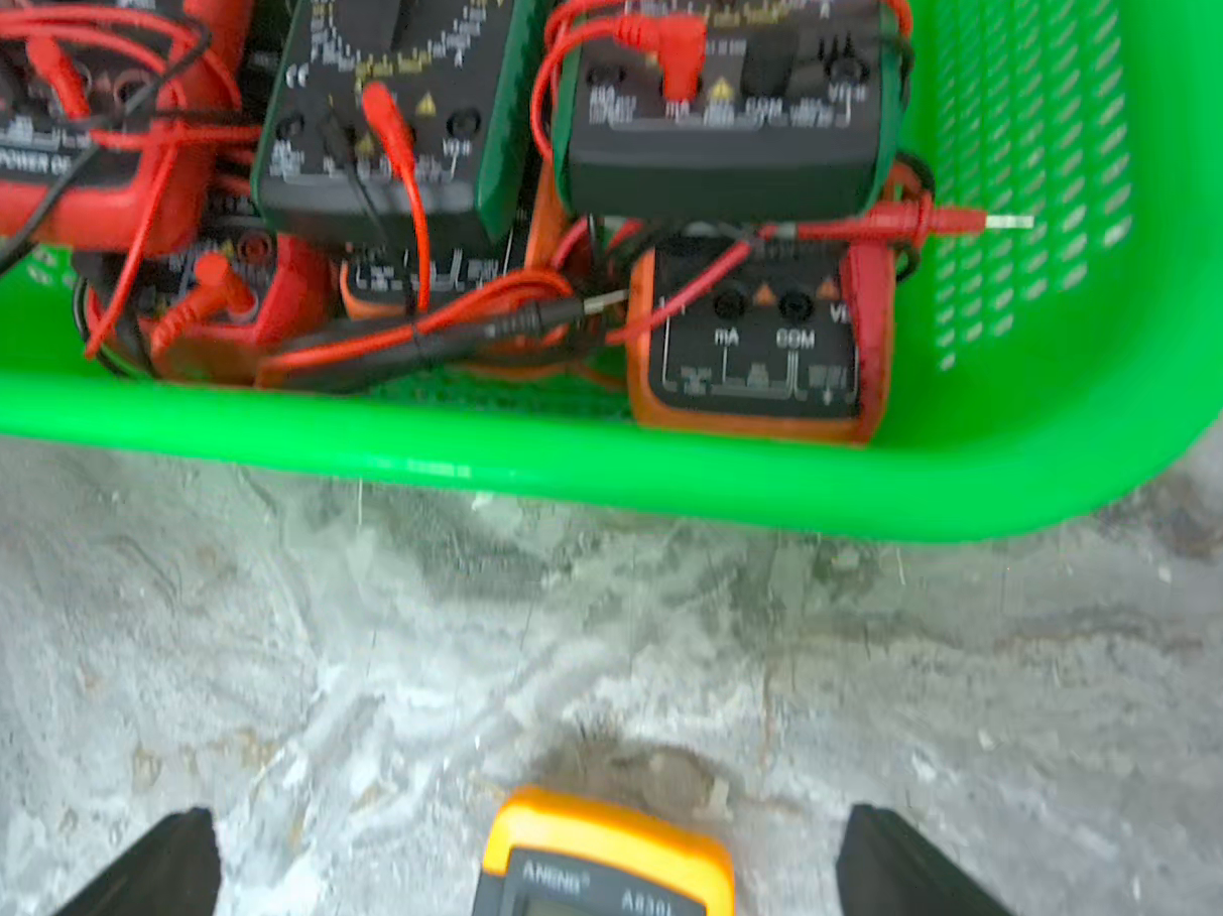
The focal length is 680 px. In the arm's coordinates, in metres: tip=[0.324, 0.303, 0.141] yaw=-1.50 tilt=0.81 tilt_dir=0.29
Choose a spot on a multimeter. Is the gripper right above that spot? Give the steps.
Multimeter: pixel (603, 906)
Going straight down, the gripper lands at: (625, 775)
Error right in the picture ≈ -0.004 m
Error up in the picture ≈ -0.028 m
Picture right, in the arm's axes = (cos(yaw), sin(yaw)) = (cos(-1.50), sin(-1.50)) = (0.071, -0.997)
Picture up, in the arm's axes = (-sin(yaw), cos(yaw)) = (0.997, 0.071)
Move = error right × picture right + error up × picture up = -0.004 × (0.071, -0.997) + (-0.028) × (0.997, 0.071) = (-0.028, 0.002) m
Target = tip + move = (0.324, 0.303) + (-0.028, 0.002) = (0.296, 0.305) m
Length of the move = √((-0.028)² + 0.002²) = 0.028 m
Lined up (within 0.02 m)? 0.028 ≥ 0.02, so no
